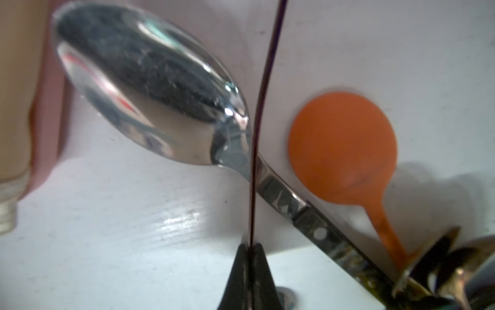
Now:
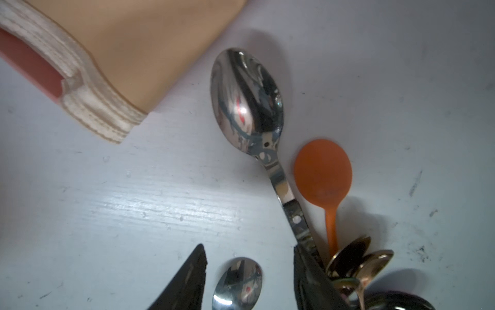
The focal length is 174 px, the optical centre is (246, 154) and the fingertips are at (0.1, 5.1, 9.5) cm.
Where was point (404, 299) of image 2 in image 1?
out of view
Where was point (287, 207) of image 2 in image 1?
[299, 221]
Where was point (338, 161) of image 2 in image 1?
[363, 119]
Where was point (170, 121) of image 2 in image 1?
[94, 161]
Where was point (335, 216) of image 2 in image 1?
[383, 209]
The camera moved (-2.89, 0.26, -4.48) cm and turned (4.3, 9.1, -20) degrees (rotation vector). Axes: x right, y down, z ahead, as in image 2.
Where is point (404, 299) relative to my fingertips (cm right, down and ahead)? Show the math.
Match in image 1: out of view, so can't triangulate
Estimated depth: about 14.5 cm
Right of the camera: about 13.2 cm
Down from the camera: about 11.3 cm
From the fingertips = (right, down, depth) - fingertips = (13.2, 11.3, 14.5) - (0.1, 5.1, 9.5) = (13.1, 6.2, 5.0) cm
Is that point where the fingertips would close? no
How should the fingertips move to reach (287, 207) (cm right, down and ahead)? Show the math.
Match in image 1: (299, 221)
Lens distortion: small
With the camera's turn undone = (299, 221) rotated by (-4.3, -9.1, 20) degrees = (244, 244)
Parallax in x = 244 - 287 = -43 px
Pixels from centre = 244 - 246 = -2 px
Depth = (focal length * move right - pixels from centre * move ahead) / parallax = (174 * (-2.89) - (-2) * (-4.48)) / (-43) = (-502.86 - 8.96) / (-43) = -511.82 / (-43) = 11.9 cm
Right of the camera: about 2.8 cm
Down from the camera: about 3.4 cm
From the fingertips = (right, down, depth) - fingertips = (2.8, 3.4, 11.9) - (0.1, 5.1, 9.5) = (2.7, -1.7, 2.4) cm
Is that point where the fingertips would close? no
